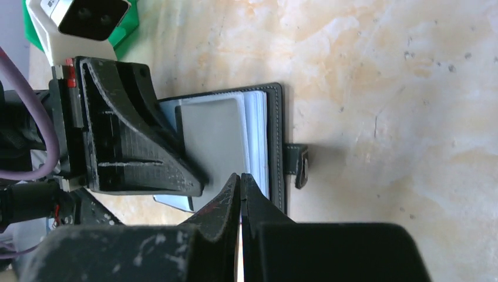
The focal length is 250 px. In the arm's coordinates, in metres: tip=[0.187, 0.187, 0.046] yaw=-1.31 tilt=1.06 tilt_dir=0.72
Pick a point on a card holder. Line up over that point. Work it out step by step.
Card holder: at (277, 147)
Going straight down, the gripper lands at: (267, 174)
Offset right in the picture ≈ 0.008 m
Offset up in the picture ≈ 0.018 m
Picture right, in the arm's axes = (cos(yaw), sin(yaw)) = (cos(-1.31), sin(-1.31)) = (0.258, -0.966)
Picture up, in the arm's axes = (-sin(yaw), cos(yaw)) = (0.966, 0.258)
Move = offset right × picture right + offset up × picture up = 0.008 × (0.258, -0.966) + 0.018 × (0.966, 0.258) = (0.019, -0.003) m
New position = tip + move = (0.187, 0.187) + (0.019, -0.003) = (0.206, 0.184) m
Distance to move = √(0.019² + (-0.003)²) = 0.019 m
Lined up already (within 0.02 m)? 0.019 < 0.02, so yes
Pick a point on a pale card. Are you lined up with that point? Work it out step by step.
Pale card: at (214, 138)
Going straight down, the gripper lands at: (267, 174)
Offset right in the picture ≈ -0.044 m
Offset up in the picture ≈ 0.024 m
Picture right, in the arm's axes = (cos(yaw), sin(yaw)) = (cos(-1.31), sin(-1.31)) = (0.258, -0.966)
Picture up, in the arm's axes = (-sin(yaw), cos(yaw)) = (0.966, 0.258)
Move = offset right × picture right + offset up × picture up = -0.044 × (0.258, -0.966) + 0.024 × (0.966, 0.258) = (0.012, 0.049) m
New position = tip + move = (0.187, 0.187) + (0.012, 0.049) = (0.199, 0.236) m
Distance to move = √(0.012² + 0.049²) = 0.050 m
Lined up (within 0.02 m)? 0.050 ≥ 0.02, so no
